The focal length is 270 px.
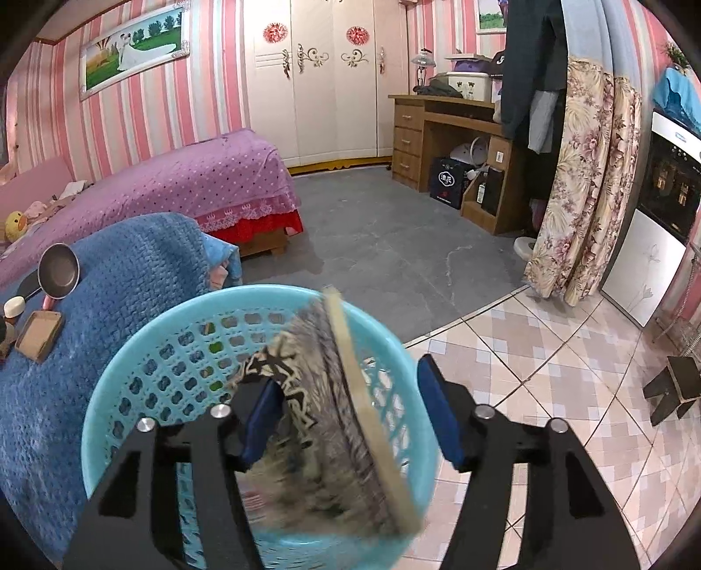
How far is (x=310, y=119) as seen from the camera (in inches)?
80.53

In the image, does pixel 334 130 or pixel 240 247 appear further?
pixel 334 130

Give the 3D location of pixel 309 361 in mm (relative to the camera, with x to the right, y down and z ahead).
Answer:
(-16, 29, 101)

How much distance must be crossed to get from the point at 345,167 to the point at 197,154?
1.616m

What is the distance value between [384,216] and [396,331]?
0.881 metres

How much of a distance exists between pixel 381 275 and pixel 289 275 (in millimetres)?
379

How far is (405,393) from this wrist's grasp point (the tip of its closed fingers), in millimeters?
51

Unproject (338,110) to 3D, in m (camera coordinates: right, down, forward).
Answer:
(-0.116, -1.621, 2.085)

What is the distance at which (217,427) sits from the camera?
0.206ft

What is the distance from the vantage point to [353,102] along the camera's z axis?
6.833 ft

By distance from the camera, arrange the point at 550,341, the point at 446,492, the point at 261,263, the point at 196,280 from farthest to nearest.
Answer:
the point at 261,263
the point at 550,341
the point at 446,492
the point at 196,280

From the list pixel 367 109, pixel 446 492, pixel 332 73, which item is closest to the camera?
pixel 446 492

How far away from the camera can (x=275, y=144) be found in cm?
205.4

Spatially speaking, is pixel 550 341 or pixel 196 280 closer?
pixel 196 280

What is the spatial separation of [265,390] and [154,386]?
190mm

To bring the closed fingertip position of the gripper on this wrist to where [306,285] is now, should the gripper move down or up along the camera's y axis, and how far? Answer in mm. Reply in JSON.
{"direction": "up", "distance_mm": 47}

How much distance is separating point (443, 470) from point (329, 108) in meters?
2.590

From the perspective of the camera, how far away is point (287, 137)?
206.3 cm

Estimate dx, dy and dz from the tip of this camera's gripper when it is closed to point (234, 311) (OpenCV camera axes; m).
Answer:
(-0.106, -0.016, 0.099)

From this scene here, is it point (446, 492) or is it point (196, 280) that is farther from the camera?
point (446, 492)

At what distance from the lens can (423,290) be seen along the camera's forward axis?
1006 millimetres

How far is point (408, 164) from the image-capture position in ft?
6.210

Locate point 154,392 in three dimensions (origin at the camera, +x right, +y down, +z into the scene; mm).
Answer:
(-180, 96, 185)

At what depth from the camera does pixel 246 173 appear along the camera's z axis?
2.930ft

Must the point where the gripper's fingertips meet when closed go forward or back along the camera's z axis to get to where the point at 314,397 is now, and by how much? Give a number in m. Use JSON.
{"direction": "back", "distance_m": 0.034}

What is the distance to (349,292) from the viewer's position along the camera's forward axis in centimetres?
100.7

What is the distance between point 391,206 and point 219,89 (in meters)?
2.212
